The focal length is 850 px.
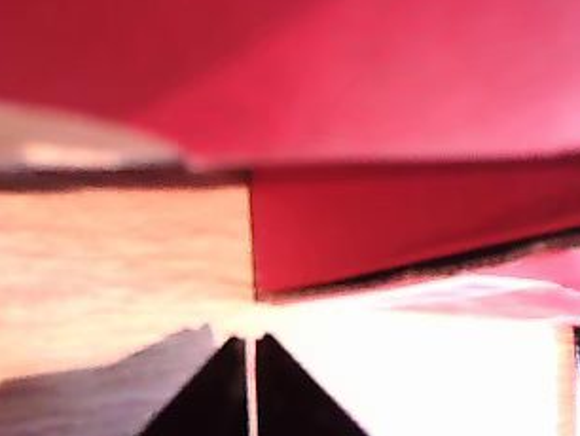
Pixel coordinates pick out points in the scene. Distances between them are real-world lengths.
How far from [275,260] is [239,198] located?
0.022 meters

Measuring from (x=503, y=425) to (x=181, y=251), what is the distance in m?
0.101

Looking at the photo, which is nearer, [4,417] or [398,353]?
[4,417]

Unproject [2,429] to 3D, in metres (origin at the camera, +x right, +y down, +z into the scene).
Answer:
(-0.042, 0.031, 0.125)

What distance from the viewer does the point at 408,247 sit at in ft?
0.387

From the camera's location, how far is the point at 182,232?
0.506 feet

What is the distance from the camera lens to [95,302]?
140 millimetres

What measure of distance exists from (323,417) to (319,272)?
3.6 centimetres

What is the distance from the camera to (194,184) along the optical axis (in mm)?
158

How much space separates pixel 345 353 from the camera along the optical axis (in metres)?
0.178

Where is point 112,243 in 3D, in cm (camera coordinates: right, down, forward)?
(-3.0, 0.4, 14.4)

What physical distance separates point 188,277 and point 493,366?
9.3 cm

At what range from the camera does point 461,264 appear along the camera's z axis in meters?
0.112

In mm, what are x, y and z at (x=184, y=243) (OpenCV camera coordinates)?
(-19, 5, 154)

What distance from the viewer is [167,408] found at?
0.345ft

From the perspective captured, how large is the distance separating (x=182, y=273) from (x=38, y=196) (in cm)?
3.0

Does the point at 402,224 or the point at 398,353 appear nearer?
the point at 402,224

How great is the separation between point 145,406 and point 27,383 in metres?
0.022

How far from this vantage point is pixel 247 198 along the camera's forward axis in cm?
16.5

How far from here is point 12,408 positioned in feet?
0.416
